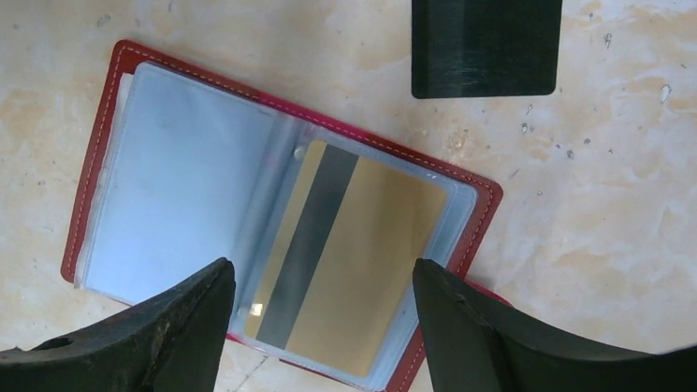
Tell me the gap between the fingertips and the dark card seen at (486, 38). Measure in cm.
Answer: roughly 10.2 cm
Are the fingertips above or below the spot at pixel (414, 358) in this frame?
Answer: above
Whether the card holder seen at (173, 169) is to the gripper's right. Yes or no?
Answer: no
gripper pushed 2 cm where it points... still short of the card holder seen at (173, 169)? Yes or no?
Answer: yes
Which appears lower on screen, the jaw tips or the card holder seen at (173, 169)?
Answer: the jaw tips
